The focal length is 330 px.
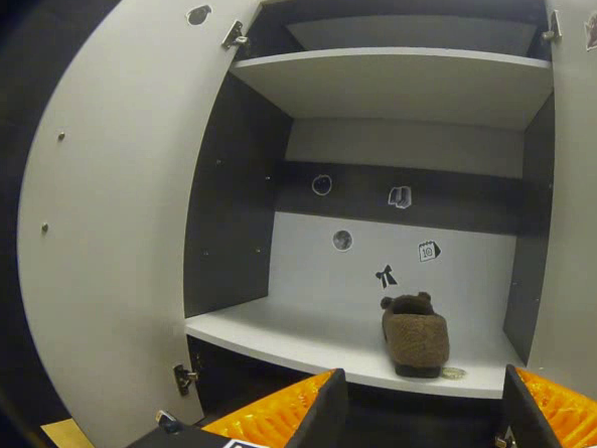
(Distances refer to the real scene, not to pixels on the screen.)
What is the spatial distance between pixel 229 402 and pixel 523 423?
566 millimetres

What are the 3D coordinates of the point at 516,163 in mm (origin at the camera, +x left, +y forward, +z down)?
(-402, 494, -140)

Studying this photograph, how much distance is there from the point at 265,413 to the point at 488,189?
0.575 metres

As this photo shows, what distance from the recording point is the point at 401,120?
1.974ft

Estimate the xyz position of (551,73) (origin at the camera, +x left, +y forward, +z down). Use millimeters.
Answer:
(-299, 278, -237)

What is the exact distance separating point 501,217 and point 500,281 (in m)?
0.140

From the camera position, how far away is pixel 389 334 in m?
0.362

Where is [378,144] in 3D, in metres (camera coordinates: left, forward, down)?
(-0.154, 0.623, -0.185)

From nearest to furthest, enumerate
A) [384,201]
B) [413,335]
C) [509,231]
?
[413,335] → [509,231] → [384,201]

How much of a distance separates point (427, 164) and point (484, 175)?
0.115m

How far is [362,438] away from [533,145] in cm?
63.0

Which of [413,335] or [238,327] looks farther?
[238,327]

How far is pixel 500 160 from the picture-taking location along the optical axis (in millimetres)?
509

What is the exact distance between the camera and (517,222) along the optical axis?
0.487 meters

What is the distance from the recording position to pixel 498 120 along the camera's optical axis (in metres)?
0.473

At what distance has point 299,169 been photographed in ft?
2.277

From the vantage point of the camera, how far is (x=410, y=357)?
323mm

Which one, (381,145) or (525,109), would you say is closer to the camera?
(525,109)

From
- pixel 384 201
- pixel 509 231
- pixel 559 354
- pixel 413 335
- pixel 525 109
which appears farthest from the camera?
pixel 384 201

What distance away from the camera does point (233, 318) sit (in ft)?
1.691

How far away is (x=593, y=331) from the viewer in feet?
0.453

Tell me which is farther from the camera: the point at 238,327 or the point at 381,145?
the point at 381,145

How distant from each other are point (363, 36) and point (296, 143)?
29.7 cm
